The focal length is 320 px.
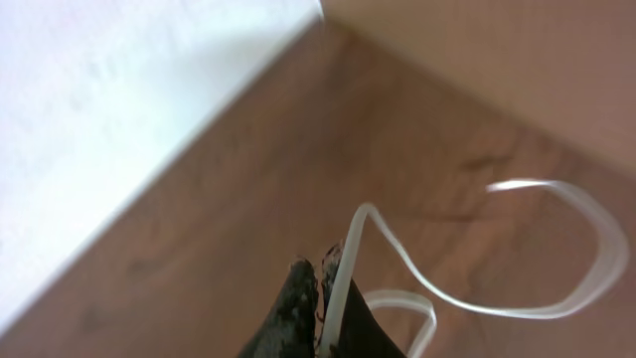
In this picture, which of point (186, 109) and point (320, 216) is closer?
point (320, 216)

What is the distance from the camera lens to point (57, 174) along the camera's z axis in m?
0.306

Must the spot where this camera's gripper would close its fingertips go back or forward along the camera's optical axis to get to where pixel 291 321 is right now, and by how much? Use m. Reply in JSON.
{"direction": "back", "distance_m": 0.033}

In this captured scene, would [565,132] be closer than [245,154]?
Yes

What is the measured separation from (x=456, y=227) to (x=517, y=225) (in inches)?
2.00

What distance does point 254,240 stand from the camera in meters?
0.341

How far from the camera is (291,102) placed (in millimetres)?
394

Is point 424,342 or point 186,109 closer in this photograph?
point 424,342

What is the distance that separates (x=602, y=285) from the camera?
254mm

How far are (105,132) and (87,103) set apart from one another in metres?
0.035

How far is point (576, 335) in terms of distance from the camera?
0.247 m

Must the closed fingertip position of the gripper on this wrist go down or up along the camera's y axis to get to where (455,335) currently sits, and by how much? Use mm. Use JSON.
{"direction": "down", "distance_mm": 97}

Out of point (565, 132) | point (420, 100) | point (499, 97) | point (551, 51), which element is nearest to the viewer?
point (551, 51)

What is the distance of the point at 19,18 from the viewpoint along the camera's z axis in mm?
224

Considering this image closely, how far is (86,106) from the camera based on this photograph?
289mm

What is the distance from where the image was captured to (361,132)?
0.356 metres

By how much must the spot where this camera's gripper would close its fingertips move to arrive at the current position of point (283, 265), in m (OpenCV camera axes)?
(-0.031, 0.053, 0.229)

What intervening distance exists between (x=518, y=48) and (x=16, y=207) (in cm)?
45.9

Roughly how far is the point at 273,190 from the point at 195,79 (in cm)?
14.9

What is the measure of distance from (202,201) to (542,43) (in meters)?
0.352

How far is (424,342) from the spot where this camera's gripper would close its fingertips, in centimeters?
22.3

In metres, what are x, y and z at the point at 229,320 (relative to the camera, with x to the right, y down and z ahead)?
(-0.085, 0.141, 0.317)

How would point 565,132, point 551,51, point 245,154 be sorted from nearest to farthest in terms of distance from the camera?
point 551,51 < point 565,132 < point 245,154

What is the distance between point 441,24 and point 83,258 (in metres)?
0.469

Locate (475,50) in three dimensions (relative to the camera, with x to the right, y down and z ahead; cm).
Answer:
(14.2, -11.3, 28.4)

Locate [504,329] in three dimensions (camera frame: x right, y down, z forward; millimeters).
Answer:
(154, 123, 259)

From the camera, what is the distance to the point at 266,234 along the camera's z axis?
0.340 m
